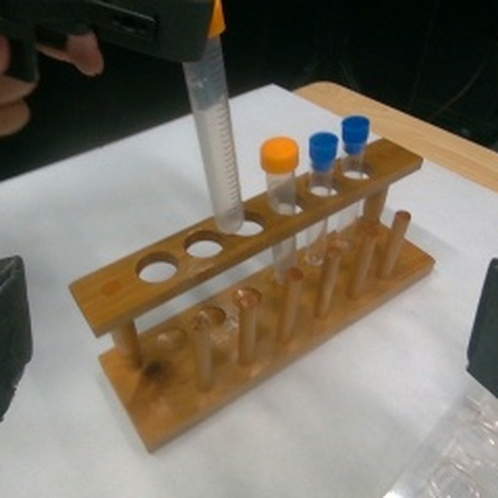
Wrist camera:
The physical width of the orange cap at [279, 148] comes out to 0.019 meters.
